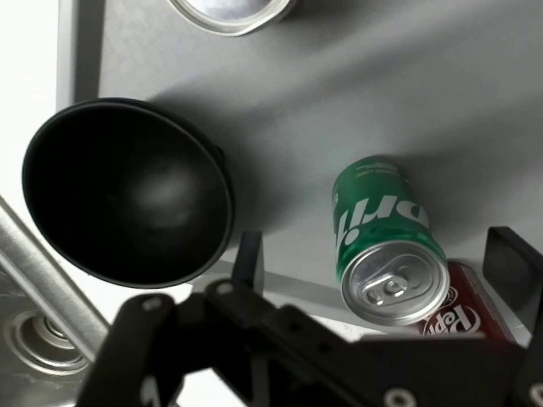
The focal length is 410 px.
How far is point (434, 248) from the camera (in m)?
0.200
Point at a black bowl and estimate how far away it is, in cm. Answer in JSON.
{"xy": [125, 192], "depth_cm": 28.3}
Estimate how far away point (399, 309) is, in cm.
21.4
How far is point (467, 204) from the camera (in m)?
0.302
